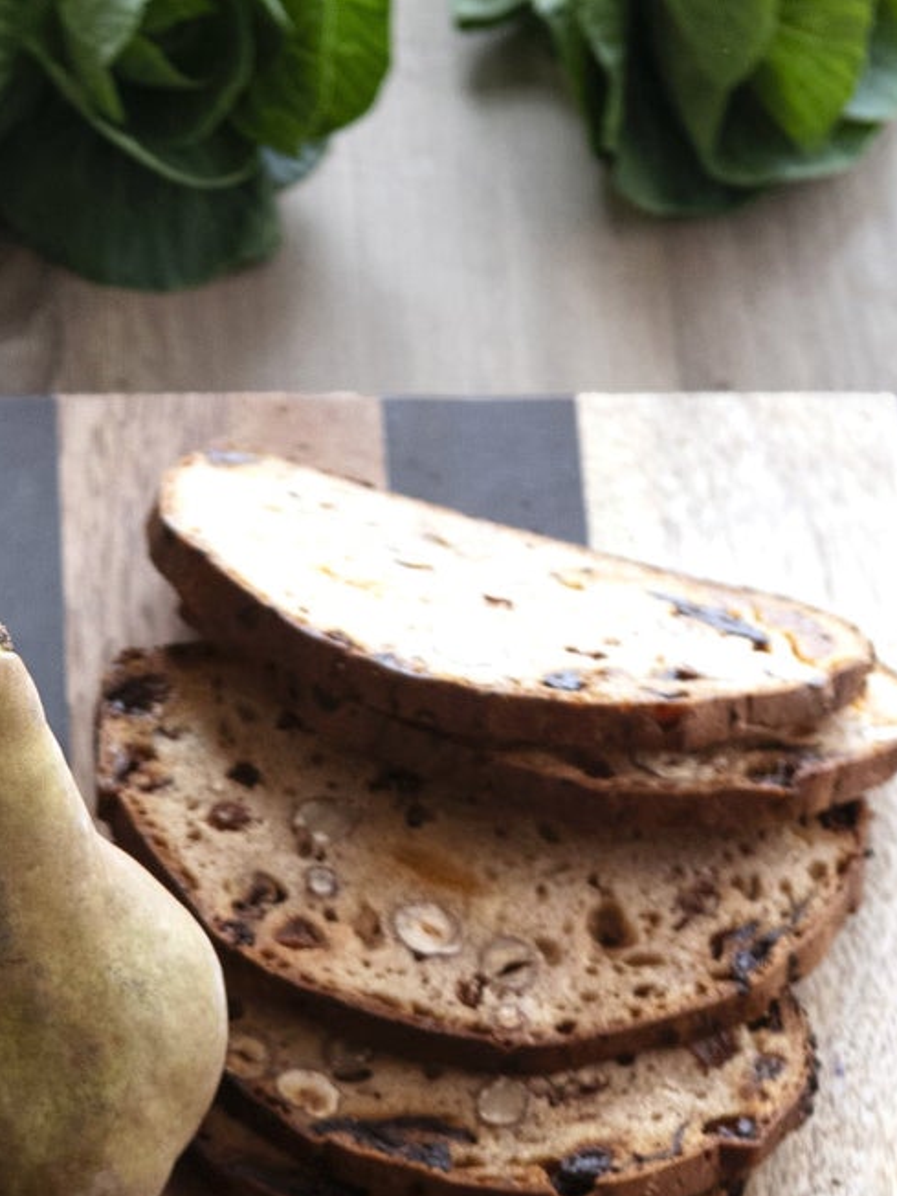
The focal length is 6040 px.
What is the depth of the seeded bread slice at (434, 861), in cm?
105.1
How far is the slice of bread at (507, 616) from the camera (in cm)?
106.2
